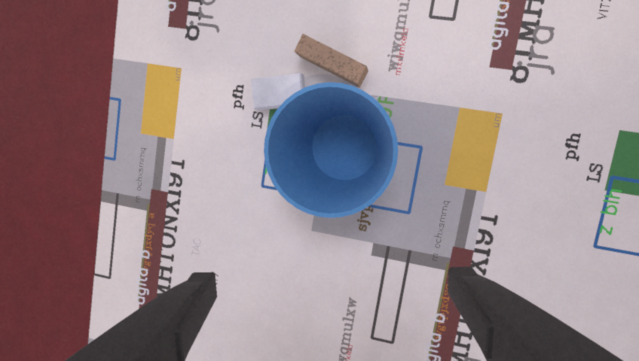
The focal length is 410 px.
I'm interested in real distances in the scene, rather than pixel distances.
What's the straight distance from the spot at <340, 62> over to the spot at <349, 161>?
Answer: about 0.084 m
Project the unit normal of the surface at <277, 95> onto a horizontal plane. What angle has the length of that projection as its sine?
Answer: about 0°
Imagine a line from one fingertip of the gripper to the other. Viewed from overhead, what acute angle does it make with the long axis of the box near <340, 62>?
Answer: about 29°
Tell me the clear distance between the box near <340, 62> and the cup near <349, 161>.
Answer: about 0.018 m
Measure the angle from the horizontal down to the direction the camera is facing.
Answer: about 79°
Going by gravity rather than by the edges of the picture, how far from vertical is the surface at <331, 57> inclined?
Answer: about 90°
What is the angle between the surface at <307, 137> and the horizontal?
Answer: about 82°
